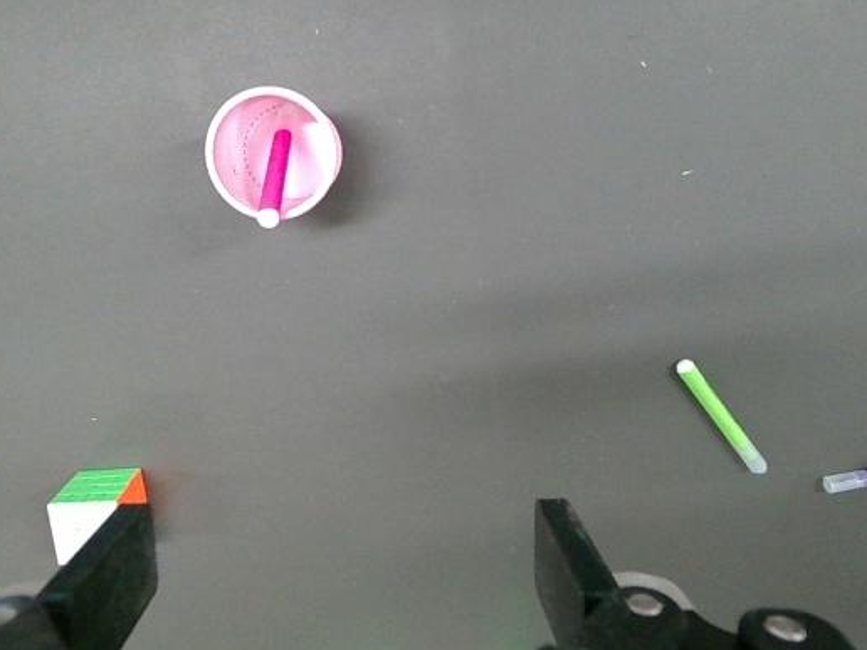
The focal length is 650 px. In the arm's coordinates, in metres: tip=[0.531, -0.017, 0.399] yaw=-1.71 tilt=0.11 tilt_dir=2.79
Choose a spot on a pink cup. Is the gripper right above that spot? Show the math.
Pink cup: at (242, 130)
Spot straight below the gripper: (387, 277)
Gap right in the picture ≈ -0.108 m
Gap up in the picture ≈ 0.123 m
Picture right, in the arm's axes = (cos(yaw), sin(yaw)) = (cos(-1.71), sin(-1.71)) = (-0.139, -0.990)
Picture up, in the arm's axes = (-sin(yaw), cos(yaw)) = (0.990, -0.139)
Move = gap right · picture right + gap up · picture up = -0.108 · (-0.139, -0.990) + 0.123 · (0.990, -0.139) = (0.137, 0.090) m
Target = tip + move = (0.531, -0.017) + (0.137, 0.090) = (0.668, 0.073) m
Length of the move = √(0.137² + 0.090²) = 0.164 m
Lined up (within 0.02 m)? 0.164 ≥ 0.02, so no
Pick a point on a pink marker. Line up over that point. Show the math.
Pink marker: at (269, 215)
Spot straight below the gripper: (387, 277)
Gap right in the picture ≈ -0.075 m
Gap up in the picture ≈ 0.062 m
Picture right, in the arm's axes = (cos(yaw), sin(yaw)) = (cos(-1.71), sin(-1.71)) = (-0.139, -0.990)
Picture up, in the arm's axes = (-sin(yaw), cos(yaw)) = (0.990, -0.139)
Move = gap right · picture right + gap up · picture up = -0.075 · (-0.139, -0.990) + 0.062 · (0.990, -0.139) = (0.072, 0.066) m
Target = tip + move = (0.531, -0.017) + (0.072, 0.066) = (0.603, 0.049) m
Length of the move = √(0.072² + 0.066²) = 0.098 m
Already lined up (within 0.02 m)? 0.098 ≥ 0.02, so no
